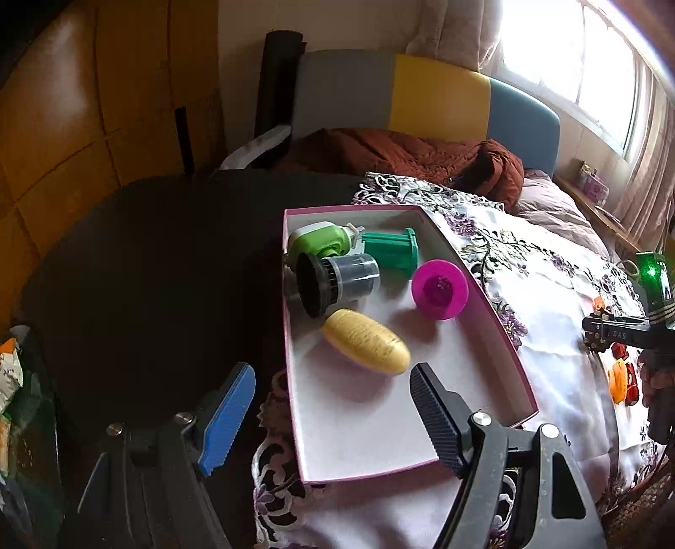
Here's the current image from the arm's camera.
pixel [365, 465] distance to camera = 6.1 in
pixel [326, 77] depth (from camera) = 28.6 in
sensor-to-pixel [515, 434] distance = 2.4 in
pixel [385, 191] depth estimate = 16.3 in
